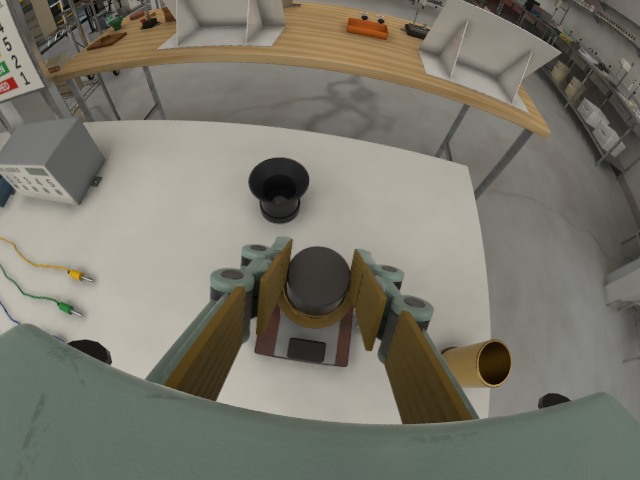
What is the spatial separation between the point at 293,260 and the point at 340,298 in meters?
0.046

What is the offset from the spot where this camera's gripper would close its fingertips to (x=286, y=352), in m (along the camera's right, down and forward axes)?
(-0.029, 0.073, 0.027)

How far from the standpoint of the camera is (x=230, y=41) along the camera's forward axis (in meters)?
0.711

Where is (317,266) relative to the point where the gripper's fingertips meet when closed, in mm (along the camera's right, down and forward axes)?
(-2, -3, 17)

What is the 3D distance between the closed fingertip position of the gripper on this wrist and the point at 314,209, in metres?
0.260

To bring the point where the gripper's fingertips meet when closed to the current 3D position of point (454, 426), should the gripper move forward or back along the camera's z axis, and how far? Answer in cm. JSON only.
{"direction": "back", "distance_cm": 17.0}

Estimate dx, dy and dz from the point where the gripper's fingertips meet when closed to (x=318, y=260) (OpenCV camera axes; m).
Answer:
(-0.002, -0.008, 0.019)

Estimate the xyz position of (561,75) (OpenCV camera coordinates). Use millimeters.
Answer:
(3934, -2680, 2775)

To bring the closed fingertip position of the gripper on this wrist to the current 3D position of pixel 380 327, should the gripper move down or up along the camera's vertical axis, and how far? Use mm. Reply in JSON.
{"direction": "down", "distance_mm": 24}

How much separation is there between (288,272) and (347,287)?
0.046m

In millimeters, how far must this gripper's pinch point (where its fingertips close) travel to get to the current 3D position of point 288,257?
26

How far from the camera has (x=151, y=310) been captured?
1.140 feet

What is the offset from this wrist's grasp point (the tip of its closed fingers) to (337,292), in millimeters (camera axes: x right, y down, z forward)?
(13, 16, 9)

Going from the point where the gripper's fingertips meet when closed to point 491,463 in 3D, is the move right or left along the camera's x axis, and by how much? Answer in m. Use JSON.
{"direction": "right", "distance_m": 0.020}

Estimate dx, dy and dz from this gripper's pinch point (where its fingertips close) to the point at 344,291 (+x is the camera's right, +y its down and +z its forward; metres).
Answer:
(0.018, 0.015, 0.009)

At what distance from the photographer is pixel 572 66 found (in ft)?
9.115

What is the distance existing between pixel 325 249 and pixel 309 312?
53 millimetres

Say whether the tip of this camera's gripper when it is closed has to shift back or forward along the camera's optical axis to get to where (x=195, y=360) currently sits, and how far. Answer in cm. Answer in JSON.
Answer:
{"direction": "back", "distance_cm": 13.3}

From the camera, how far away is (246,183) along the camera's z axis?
46.0cm

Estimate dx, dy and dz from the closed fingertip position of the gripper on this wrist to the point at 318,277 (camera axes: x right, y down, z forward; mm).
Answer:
(-1, 5, 13)
